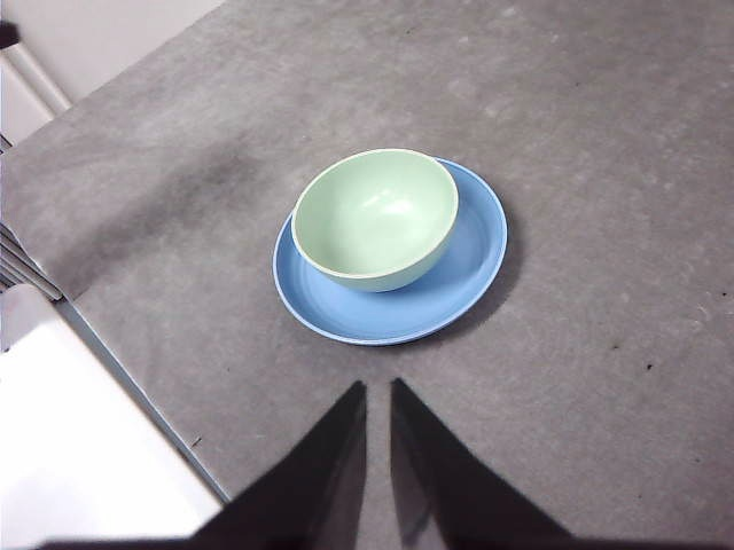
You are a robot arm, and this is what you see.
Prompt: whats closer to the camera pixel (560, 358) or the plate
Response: pixel (560, 358)

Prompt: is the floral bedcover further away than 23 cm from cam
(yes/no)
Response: I'd need a view that shows the floral bedcover, and this one doesn't.

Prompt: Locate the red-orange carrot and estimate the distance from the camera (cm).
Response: I don't see any red-orange carrot in this image.

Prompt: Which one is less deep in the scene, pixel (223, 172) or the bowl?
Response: the bowl

